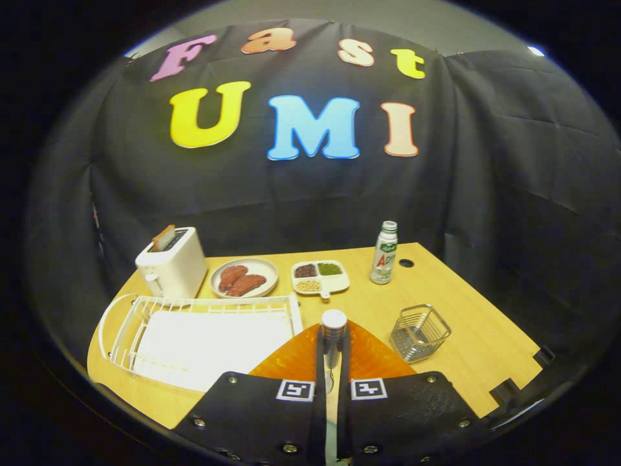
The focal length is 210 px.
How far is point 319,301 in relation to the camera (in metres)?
0.49

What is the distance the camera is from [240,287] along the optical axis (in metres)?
0.52

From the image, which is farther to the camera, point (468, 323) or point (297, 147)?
point (297, 147)

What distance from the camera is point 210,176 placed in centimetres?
69.4

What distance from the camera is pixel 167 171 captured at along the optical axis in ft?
2.08

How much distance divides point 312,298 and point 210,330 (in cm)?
26.7

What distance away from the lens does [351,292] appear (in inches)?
20.68

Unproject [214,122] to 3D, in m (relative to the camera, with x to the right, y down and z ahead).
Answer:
(-0.374, -0.471, 0.630)

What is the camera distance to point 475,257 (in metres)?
0.76

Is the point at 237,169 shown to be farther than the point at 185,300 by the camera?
Yes

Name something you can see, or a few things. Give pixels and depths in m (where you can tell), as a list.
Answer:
- orange plate [371,355]
- small bottle [384,254]: 0.513 m
- wire basket [420,333]
- white toaster [172,262]: 0.398 m
- white dish rack [202,336]: 0.355 m
- divided snack dish [320,277]: 0.566 m

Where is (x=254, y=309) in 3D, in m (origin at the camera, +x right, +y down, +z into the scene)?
(-0.134, 0.199, 0.448)

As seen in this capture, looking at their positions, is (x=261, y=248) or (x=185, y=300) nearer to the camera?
(x=185, y=300)

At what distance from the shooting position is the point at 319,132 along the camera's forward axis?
730 mm

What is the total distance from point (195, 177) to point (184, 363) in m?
0.68

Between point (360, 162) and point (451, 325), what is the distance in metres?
0.74

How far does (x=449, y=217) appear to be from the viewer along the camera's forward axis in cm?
89.5

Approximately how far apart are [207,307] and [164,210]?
0.49m
